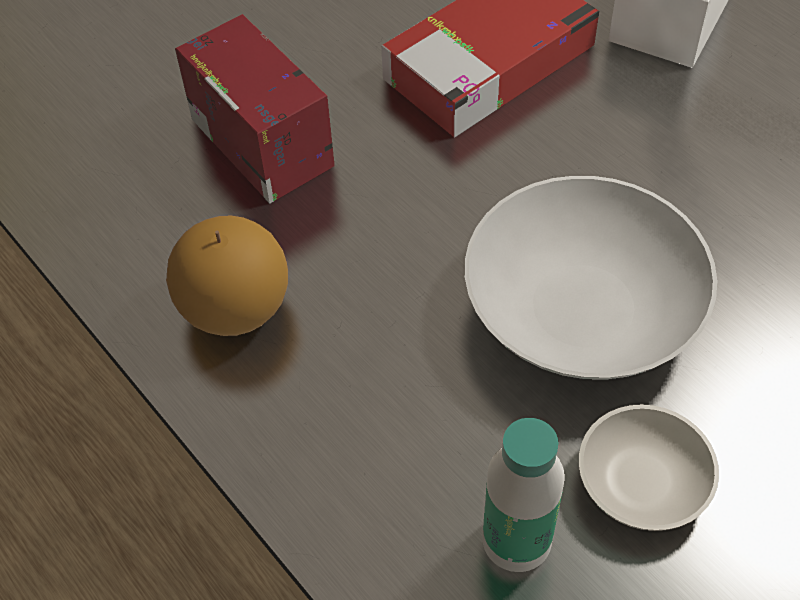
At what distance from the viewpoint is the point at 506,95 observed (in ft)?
3.129

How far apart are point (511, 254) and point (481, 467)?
16.7 cm

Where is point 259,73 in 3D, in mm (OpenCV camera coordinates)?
(-105, -170, 877)

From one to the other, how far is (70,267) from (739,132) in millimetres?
533

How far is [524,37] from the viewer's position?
3.119ft

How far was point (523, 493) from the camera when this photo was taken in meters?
0.649

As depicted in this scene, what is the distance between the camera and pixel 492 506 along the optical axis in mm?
677

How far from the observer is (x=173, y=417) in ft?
2.622

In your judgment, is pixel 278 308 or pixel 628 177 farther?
pixel 628 177

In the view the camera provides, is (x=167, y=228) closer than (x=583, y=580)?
No

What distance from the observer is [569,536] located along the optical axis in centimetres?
74.2

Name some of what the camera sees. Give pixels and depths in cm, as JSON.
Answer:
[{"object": "bottle", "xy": [523, 496], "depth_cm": 65.0}, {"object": "box", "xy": [257, 107], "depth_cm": 85.7}]

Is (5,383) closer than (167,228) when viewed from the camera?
No

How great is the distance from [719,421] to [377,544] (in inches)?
9.63

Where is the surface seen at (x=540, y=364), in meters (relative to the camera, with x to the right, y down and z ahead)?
(0.091, 0.042, 0.762)

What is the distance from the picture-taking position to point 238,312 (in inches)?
31.02

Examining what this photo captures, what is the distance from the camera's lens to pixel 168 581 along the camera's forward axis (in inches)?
67.34

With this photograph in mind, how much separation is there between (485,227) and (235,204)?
20.3 cm
